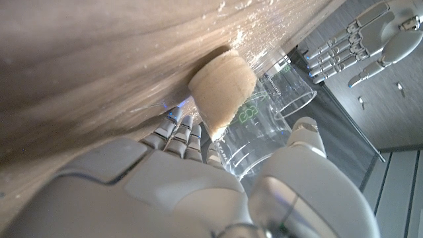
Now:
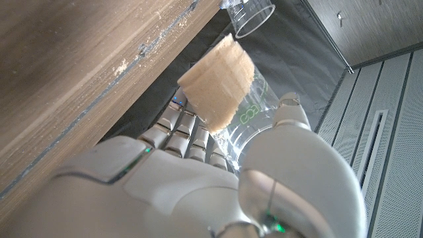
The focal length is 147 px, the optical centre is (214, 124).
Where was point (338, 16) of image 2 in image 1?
[359, 100]
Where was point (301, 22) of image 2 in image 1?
[322, 105]
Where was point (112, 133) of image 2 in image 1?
hidden
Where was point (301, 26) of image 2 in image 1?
[322, 109]
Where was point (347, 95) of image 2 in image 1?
[379, 180]
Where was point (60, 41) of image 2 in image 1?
hidden
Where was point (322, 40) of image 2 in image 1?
[345, 124]
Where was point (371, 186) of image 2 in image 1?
out of view
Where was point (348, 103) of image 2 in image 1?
[382, 191]
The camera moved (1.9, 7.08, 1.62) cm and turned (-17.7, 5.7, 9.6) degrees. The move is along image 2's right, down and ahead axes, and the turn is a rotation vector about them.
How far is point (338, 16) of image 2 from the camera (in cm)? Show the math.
In image 1: (359, 100)
Lens distortion: small, but non-square pixels can throw off triangulation
Depth by eye ≈ 179.6 cm
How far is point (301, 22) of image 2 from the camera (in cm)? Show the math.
In image 1: (322, 105)
Lens distortion: small, but non-square pixels can throw off triangulation
Depth by eye ≈ 92.4 cm
